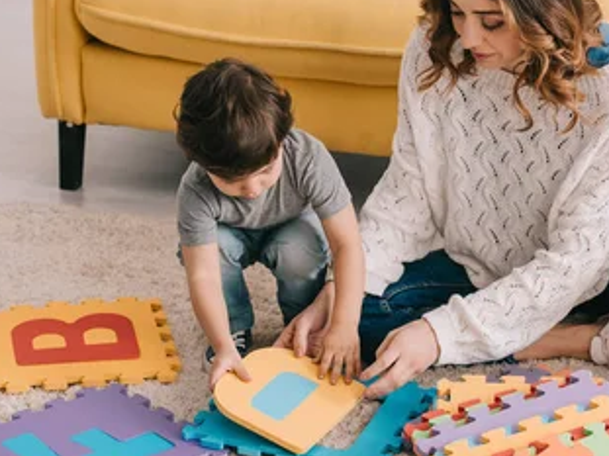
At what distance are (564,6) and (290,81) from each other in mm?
777

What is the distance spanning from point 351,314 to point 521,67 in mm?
446

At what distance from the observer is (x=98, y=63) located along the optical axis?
9.82 feet

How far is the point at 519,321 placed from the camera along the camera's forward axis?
2.40m

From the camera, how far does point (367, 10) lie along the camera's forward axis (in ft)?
9.10

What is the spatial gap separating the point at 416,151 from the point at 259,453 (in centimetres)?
57

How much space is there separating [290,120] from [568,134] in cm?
47

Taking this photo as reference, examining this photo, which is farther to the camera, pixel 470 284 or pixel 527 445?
pixel 470 284

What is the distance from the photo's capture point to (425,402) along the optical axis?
2351 mm

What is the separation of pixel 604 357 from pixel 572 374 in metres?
0.14

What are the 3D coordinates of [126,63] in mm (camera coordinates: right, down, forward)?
(-334, -309, 2973)

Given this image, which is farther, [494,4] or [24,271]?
[24,271]

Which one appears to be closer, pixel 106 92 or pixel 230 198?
pixel 230 198

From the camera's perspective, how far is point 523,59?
2.28 m

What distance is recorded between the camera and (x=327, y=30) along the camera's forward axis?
279 cm

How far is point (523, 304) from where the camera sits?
7.83ft

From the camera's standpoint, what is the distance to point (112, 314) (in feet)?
8.55

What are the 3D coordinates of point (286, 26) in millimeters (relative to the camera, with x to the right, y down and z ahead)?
(-31, -360, 2814)

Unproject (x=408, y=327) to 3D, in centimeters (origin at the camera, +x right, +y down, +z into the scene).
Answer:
(16, 15, 238)

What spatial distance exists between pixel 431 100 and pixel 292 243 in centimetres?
32

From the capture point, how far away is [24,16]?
4.02 m
